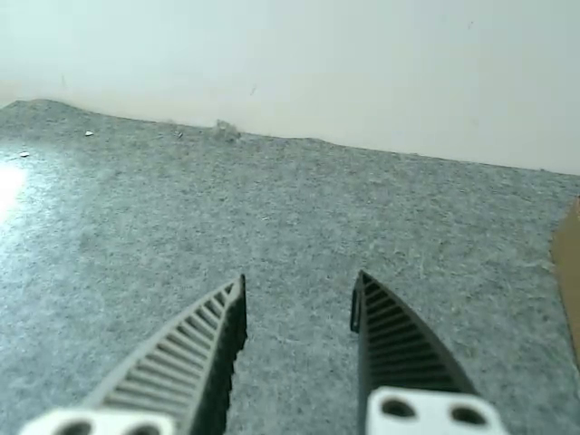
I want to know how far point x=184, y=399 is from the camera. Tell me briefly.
From the viewpoint of this photo, point x=184, y=399 is 80 millimeters away.
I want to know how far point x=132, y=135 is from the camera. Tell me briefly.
From the viewpoint of this photo, point x=132, y=135 is 460 millimeters away.
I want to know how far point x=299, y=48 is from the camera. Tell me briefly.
From the viewpoint of this photo, point x=299, y=48 is 406 millimeters away.
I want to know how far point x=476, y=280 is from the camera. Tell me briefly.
From the viewpoint of this photo, point x=476, y=280 is 298 millimeters away.
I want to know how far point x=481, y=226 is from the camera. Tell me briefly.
From the viewpoint of this photo, point x=481, y=226 is 348 millimeters away.
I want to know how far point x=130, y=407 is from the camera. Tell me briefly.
From the viewpoint of this photo, point x=130, y=407 is 77 millimeters away.
